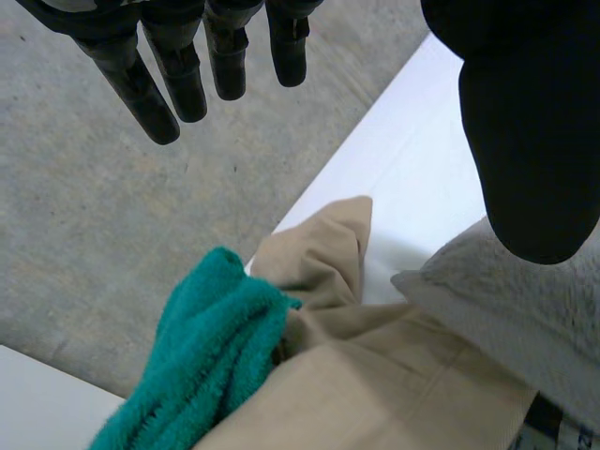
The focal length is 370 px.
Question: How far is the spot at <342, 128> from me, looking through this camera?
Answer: 0.553 metres

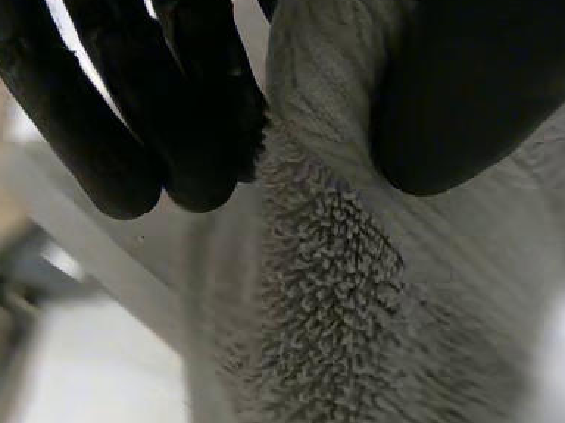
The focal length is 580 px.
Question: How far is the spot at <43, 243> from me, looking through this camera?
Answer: 0.269 metres

